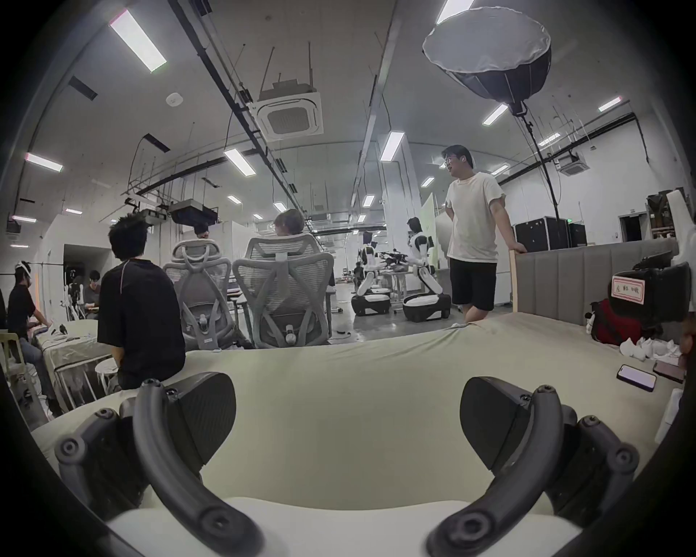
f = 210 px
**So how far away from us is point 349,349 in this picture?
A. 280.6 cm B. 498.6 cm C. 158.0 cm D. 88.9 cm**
D

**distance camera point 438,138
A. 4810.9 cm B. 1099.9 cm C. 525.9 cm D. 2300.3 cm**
C

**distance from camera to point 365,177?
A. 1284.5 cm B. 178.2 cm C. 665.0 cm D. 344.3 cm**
C

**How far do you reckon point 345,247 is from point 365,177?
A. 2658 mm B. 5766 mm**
A

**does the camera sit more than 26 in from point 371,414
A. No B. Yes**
A

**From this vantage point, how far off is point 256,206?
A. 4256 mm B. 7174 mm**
B

